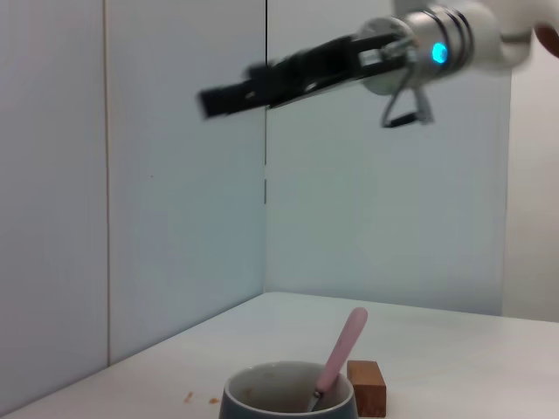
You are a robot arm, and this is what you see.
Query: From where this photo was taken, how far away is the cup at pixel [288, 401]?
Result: 358 mm
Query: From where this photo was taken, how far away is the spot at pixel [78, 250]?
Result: 557 mm
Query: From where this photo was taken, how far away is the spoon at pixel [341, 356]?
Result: 346 mm
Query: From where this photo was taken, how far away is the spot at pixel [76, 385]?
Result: 551 mm
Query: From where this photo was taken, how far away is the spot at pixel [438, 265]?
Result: 874 mm
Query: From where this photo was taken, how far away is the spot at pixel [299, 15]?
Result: 929 mm
